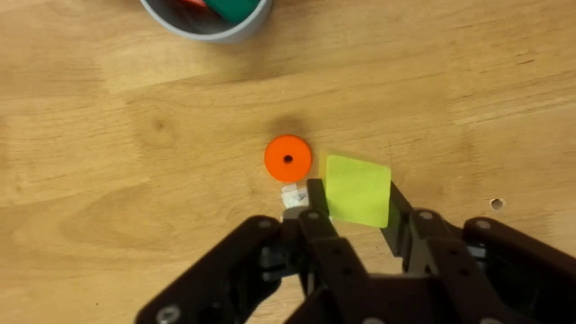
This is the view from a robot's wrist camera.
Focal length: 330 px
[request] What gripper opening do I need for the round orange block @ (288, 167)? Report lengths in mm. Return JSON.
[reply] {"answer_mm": 38}
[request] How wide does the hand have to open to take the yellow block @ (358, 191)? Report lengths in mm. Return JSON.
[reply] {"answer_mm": 30}
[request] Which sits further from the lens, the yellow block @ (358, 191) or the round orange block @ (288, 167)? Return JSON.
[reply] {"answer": "round orange block"}
